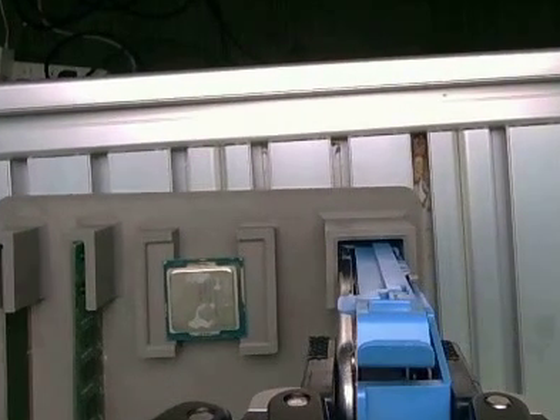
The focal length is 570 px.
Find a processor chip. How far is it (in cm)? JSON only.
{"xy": [205, 298], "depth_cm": 25.9}
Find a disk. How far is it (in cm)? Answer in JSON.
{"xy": [399, 356], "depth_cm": 12.4}
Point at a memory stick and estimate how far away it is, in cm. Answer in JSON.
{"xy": [87, 365], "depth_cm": 25.3}
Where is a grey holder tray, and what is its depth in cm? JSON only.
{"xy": [277, 222], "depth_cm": 27.2}
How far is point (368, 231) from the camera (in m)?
0.24
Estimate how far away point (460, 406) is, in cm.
11.2
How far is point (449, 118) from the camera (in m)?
0.28
